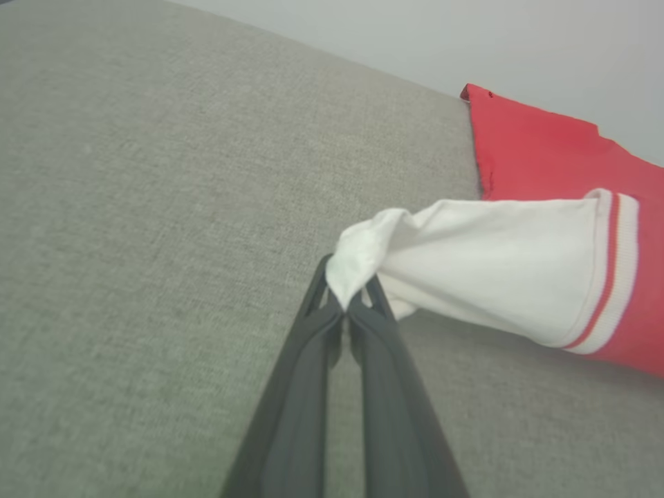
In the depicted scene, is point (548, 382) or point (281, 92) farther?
point (281, 92)

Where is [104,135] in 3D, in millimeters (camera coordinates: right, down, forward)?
(-126, -63, 192)

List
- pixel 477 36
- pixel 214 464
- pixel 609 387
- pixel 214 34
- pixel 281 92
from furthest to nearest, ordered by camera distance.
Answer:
pixel 477 36 > pixel 214 34 > pixel 281 92 > pixel 609 387 > pixel 214 464

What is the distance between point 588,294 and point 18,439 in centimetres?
20.5

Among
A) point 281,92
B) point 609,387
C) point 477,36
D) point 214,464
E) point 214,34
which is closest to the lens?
point 214,464

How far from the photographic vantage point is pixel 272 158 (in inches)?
8.13

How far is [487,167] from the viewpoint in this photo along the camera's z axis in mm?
253

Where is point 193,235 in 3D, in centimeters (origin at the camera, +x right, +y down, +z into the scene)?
(-6.5, -0.7, 16.4)

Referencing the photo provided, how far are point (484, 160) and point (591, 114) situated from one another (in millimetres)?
404

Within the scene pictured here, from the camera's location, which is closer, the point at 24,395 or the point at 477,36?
the point at 24,395

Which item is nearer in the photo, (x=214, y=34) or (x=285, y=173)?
(x=285, y=173)

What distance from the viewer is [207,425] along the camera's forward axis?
122 mm

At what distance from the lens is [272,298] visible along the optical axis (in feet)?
0.501

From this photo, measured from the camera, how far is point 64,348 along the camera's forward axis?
0.417 ft

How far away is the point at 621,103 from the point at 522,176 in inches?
15.37

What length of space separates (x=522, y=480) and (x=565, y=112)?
1.869 ft

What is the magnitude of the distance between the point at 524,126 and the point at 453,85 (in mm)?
210

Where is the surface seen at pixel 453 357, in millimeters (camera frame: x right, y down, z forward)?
(56, 50, 153)

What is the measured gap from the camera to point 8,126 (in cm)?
18.3

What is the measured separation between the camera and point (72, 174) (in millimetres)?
171

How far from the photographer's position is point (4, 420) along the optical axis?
113mm

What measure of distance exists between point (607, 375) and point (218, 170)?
236 millimetres

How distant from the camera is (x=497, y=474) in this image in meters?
0.130
